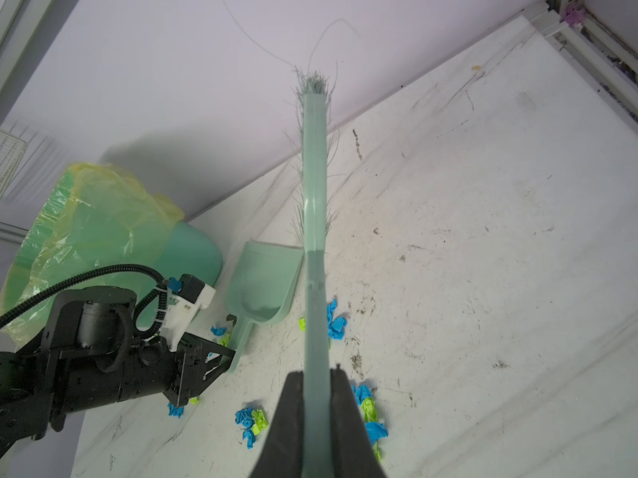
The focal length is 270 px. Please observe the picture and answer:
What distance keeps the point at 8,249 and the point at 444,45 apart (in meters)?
1.089

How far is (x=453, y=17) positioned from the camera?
40.5 cm

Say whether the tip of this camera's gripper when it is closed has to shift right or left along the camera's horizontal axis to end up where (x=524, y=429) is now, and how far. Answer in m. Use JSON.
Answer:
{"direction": "right", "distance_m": 0.190}

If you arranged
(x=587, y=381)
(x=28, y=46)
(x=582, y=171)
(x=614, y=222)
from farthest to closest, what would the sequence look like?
(x=28, y=46) → (x=582, y=171) → (x=614, y=222) → (x=587, y=381)

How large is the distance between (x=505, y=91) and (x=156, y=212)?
1.811 ft

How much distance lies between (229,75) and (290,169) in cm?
18.6

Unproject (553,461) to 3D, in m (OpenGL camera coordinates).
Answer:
(0.199, -0.178, -0.238)

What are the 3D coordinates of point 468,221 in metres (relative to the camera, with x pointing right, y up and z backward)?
(0.184, 0.020, -0.334)

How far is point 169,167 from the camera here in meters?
0.568

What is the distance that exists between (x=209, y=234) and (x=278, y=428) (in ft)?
1.996

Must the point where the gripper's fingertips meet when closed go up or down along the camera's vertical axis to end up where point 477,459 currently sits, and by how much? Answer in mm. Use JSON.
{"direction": "down", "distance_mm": 148}

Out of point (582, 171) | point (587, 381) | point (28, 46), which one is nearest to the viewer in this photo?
point (587, 381)

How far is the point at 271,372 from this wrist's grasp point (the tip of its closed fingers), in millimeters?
358

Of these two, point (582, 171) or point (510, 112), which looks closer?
point (582, 171)

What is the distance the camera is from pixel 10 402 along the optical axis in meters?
0.231

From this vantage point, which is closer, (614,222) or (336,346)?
(614,222)

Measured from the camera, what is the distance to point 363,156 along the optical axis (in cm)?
45.5

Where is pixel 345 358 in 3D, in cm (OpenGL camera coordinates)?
(3.4, -14.8, -36.2)

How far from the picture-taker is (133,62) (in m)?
0.393

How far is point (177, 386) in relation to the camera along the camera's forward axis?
336 mm

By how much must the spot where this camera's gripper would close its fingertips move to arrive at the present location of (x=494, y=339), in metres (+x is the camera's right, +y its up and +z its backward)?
(0.184, -0.049, -0.190)

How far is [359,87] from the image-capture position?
18.88 inches

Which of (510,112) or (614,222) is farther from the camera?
(510,112)

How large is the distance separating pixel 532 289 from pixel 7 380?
0.513m

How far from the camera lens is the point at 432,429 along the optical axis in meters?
0.289

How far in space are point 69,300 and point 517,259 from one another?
467 millimetres

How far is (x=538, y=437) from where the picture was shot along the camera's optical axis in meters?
0.247
